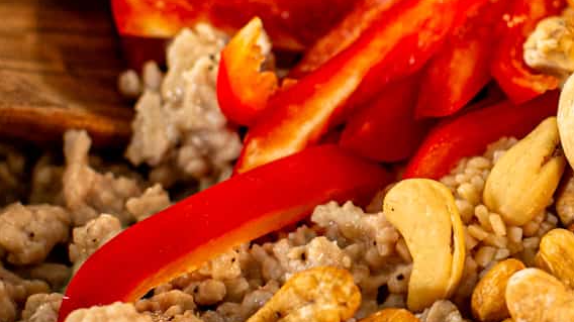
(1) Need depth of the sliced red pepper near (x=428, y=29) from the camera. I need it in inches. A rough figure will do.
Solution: Maybe 18 inches.
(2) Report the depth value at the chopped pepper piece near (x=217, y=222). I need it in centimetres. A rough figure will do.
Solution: Looks like 44 centimetres.
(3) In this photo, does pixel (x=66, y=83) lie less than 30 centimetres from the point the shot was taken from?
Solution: no
